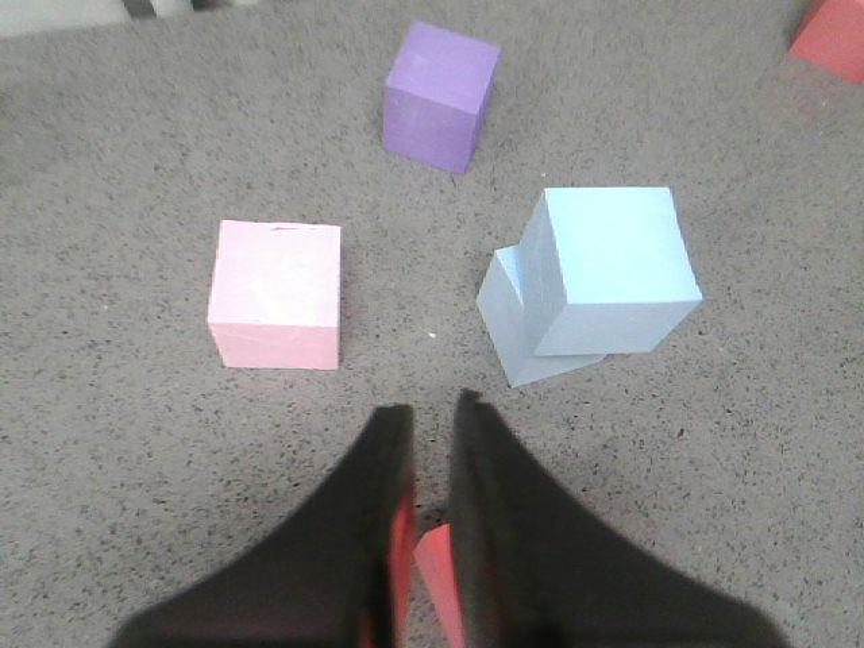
How far back from the lens is the purple cube? Answer in inches. Roughly is fine. Number only.
Answer:
16
Give me the range from the camera to the blue block at pixel x=608, y=276. Answer in inches. Roughly is fine. Number only.
Answer:
11
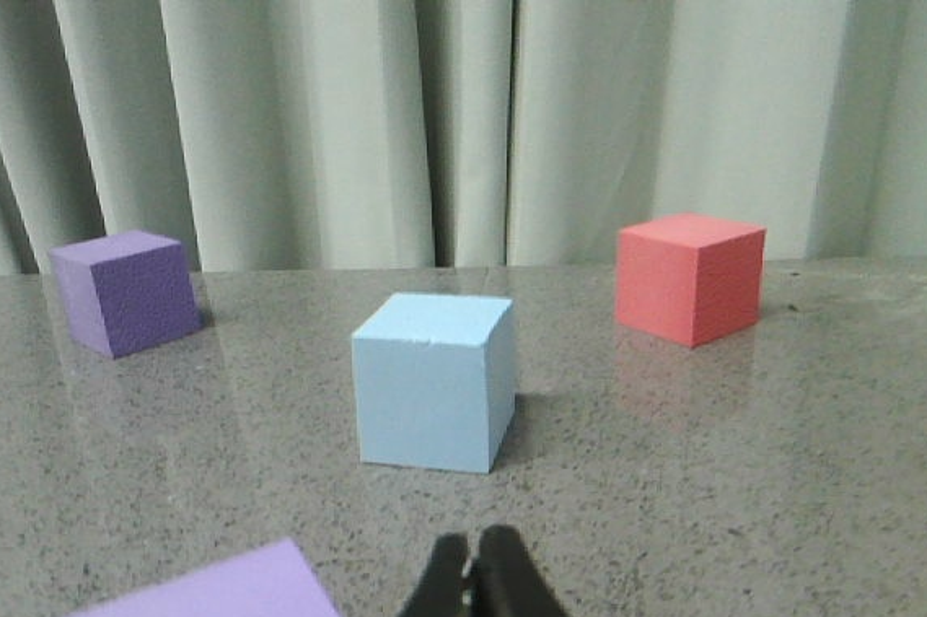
How far back from the lens is the red cube? Answer in inches. Roughly is fine. Number only.
Answer:
18
Give me the range from the camera to the blue block at pixel x=435, y=362. Answer in inches. Roughly is fine. Number only.
Answer:
13
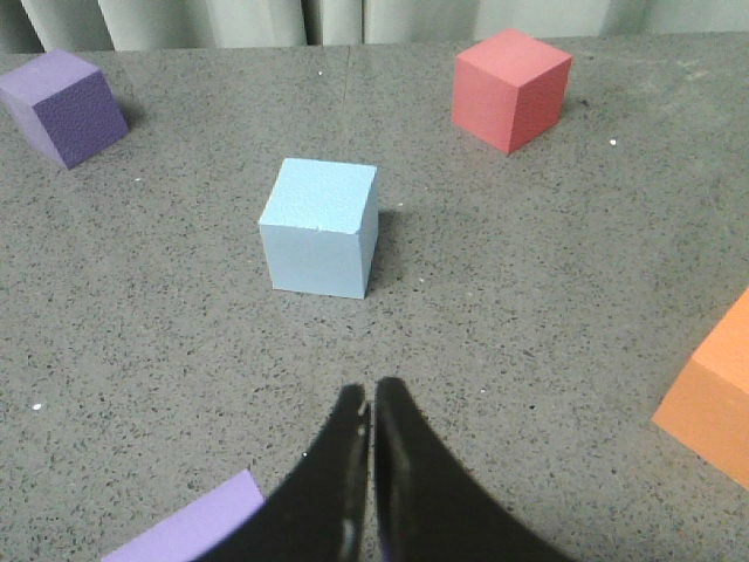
How far back from the lens is the purple cube at pixel x=59, y=98? Answer in inches. Roughly is fine. Number only.
Answer:
17
Give me the range from the camera to the red cube at pixel x=510, y=76. Answer in inches. Roughly is fine. Number only.
Answer:
16
